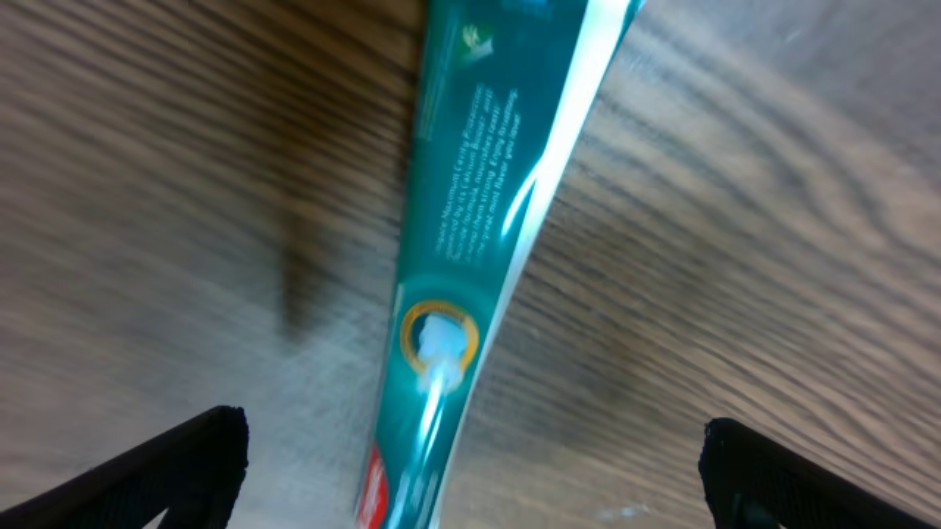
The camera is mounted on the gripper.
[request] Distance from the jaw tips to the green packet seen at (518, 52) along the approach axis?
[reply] ~1.0 cm
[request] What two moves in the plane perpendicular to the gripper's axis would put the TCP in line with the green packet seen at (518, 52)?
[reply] 0.8 cm right, 6.9 cm up
